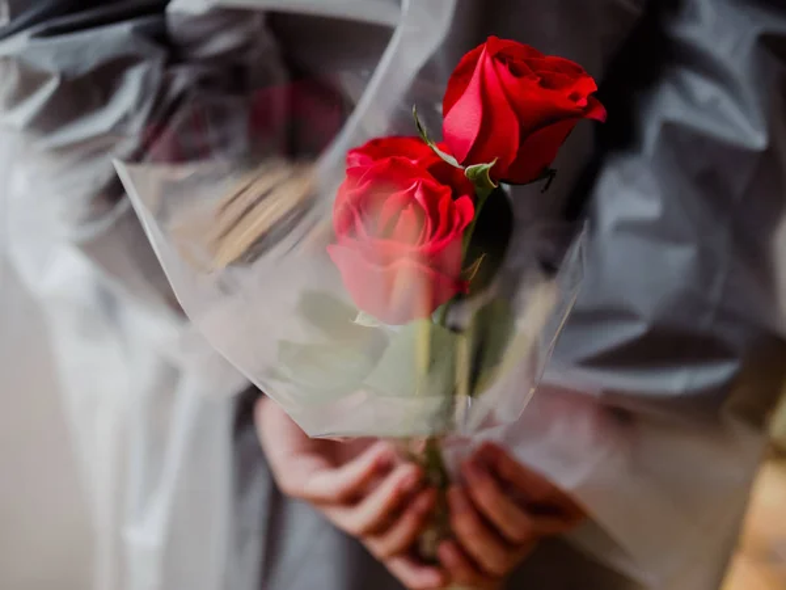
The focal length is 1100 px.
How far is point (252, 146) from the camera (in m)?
0.62
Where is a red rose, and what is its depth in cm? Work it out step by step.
Position in the image: (398, 239)
Endpoints: (388, 157), (409, 320)
Span in the image = √((409 − 388)² + (320 − 157)²) = 164 px
Physical span ≈ 6.4 cm
Depth = focal length × physical span ÷ span in the image = 1100 × 6.4 ÷ 164 = 42.9 cm
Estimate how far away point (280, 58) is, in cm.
66.2
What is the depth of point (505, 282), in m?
0.48
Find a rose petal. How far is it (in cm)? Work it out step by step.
Position in the image: (393, 286)
Endpoints: (330, 257), (448, 299)
Span in the image = √((448 − 330)² + (299 − 257)²) = 125 px
Physical span ≈ 5.0 cm
Depth = focal length × physical span ÷ span in the image = 1100 × 5.0 ÷ 125 = 44.0 cm
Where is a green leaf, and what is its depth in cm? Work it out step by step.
Position in the image: (490, 240)
Endpoints: (476, 294), (503, 190)
Span in the image = √((503 − 476)² + (294 − 190)²) = 107 px
Physical span ≈ 4.6 cm
Depth = focal length × physical span ÷ span in the image = 1100 × 4.6 ÷ 107 = 47.3 cm
